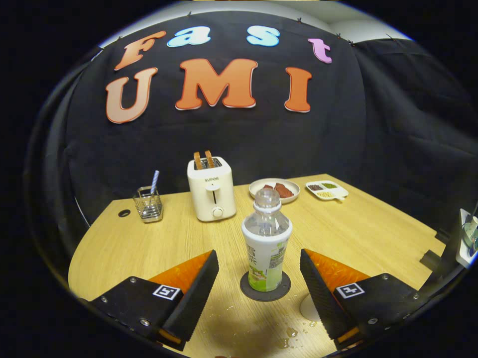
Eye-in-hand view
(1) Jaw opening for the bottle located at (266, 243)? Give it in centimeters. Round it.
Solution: 5 centimeters
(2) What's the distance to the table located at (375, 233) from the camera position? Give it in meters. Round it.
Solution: Roughly 0.37 meters from the viewpoint.
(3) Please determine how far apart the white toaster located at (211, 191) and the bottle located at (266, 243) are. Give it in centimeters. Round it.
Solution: Straight line: 28 centimeters.
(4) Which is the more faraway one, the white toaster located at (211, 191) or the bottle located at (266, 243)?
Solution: It's the white toaster.
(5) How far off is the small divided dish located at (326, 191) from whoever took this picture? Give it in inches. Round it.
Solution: It's about 24 inches away.
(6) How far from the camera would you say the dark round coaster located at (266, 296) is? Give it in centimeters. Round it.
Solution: 22 centimeters from the camera.
